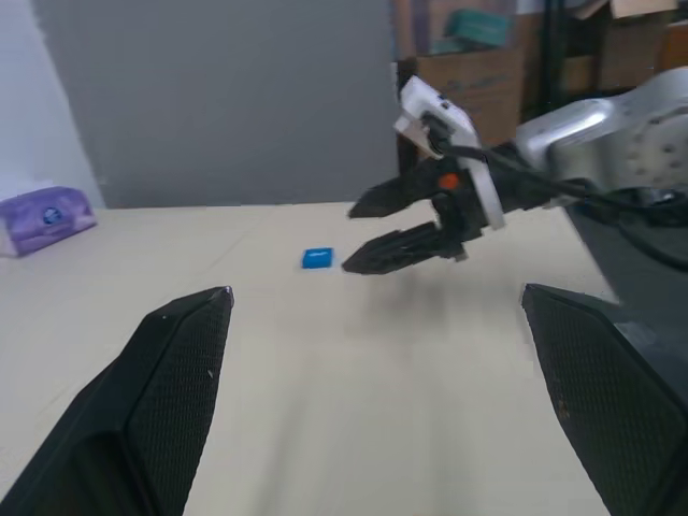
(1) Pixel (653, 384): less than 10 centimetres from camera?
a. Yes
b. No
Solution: a.
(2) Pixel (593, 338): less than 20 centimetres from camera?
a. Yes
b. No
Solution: a.
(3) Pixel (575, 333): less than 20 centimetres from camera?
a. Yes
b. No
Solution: a.
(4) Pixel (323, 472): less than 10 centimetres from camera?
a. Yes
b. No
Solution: b.
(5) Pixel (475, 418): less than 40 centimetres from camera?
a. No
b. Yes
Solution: b.
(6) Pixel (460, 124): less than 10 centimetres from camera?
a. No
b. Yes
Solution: a.
